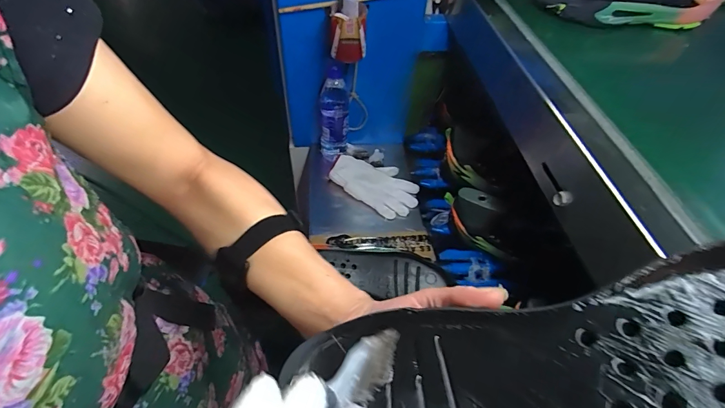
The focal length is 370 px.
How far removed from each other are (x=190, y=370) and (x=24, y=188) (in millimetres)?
247

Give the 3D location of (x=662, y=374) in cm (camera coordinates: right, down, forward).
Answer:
(13.6, 7.8, 16.8)

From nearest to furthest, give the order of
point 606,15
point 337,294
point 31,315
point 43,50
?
point 31,315 → point 43,50 → point 337,294 → point 606,15

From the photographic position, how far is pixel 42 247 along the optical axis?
0.560ft

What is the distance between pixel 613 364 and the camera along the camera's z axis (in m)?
0.178

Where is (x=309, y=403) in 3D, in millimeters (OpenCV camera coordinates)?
(-27, 100, 186)

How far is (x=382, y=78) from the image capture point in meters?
0.881

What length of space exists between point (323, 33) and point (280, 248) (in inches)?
21.45

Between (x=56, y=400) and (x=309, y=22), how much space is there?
684 mm

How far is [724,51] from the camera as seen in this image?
596 millimetres

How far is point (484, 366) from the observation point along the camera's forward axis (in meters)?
0.210

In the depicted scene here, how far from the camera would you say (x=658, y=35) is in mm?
561

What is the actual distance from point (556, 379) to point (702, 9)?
64.3 cm

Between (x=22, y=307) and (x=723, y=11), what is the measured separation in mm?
965

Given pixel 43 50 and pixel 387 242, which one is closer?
pixel 43 50

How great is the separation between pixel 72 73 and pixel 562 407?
323 millimetres

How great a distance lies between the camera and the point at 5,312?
0.504ft

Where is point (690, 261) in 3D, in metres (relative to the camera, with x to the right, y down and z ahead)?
(0.157, 0.027, 0.176)

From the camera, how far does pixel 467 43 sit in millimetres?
665

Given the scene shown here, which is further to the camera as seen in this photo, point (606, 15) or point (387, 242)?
point (387, 242)

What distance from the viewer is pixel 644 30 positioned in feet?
1.829

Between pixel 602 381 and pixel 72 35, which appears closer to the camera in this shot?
pixel 602 381

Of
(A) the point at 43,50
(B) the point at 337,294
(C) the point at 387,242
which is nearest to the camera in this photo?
(A) the point at 43,50
